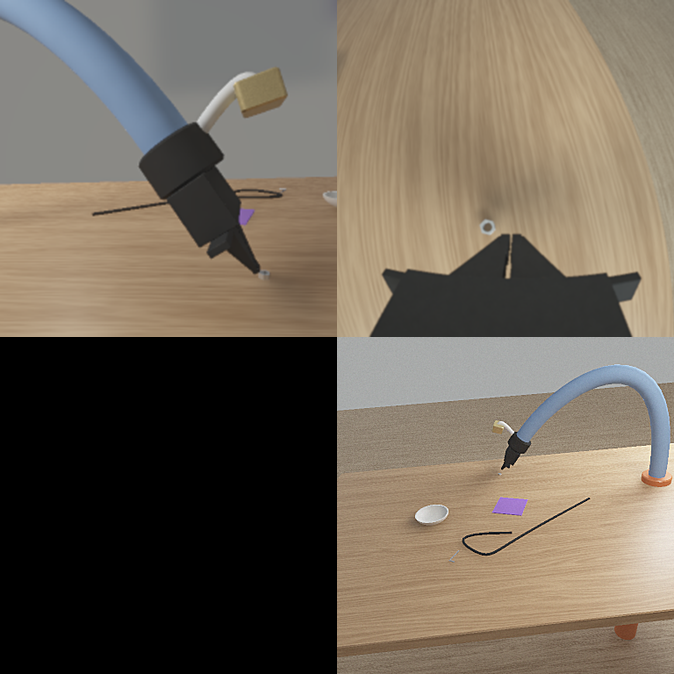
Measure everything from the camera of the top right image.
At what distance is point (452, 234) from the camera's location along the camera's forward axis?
146 mm

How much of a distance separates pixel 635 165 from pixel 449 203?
0.493 feet

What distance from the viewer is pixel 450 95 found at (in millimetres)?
180

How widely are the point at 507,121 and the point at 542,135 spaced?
3.1 centimetres

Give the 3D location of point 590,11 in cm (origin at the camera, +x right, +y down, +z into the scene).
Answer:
(63.6, -125.3, 125.9)

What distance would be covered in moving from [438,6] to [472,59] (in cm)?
14.5

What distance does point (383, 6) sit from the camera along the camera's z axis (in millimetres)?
256

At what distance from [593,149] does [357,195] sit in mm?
209

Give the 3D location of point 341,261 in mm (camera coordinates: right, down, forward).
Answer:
(-156, 85, 144)

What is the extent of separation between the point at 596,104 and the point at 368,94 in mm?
236

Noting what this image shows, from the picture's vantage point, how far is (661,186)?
85.9 cm

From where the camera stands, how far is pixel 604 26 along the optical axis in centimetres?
119.8

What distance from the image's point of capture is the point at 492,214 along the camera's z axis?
0.15 meters

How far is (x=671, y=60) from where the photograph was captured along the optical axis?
43.12 inches

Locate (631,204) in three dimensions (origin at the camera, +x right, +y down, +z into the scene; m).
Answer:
(0.097, 0.028, 0.142)

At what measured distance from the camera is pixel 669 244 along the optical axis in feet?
2.54

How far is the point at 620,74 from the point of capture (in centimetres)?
106.0

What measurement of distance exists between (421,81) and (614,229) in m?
0.22
